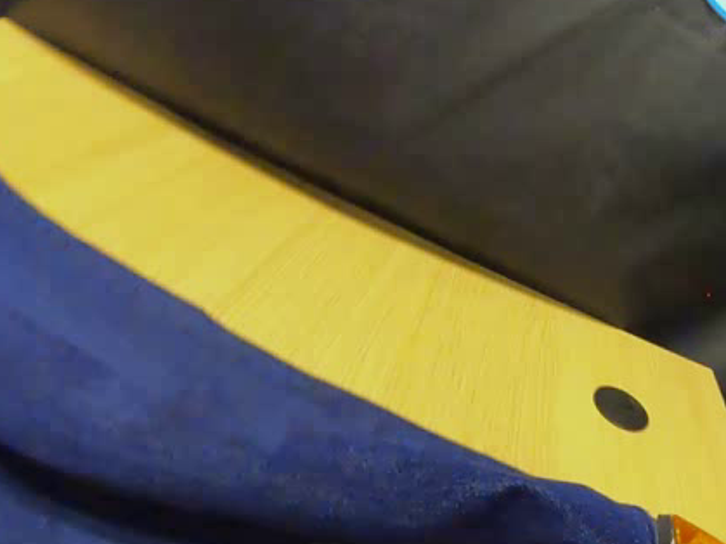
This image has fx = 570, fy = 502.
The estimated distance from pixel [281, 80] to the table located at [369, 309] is 25.6 centimeters.
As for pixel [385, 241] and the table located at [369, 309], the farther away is pixel [385, 241].
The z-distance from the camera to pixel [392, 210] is 54.8 centimeters.
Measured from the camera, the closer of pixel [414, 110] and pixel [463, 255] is pixel [414, 110].
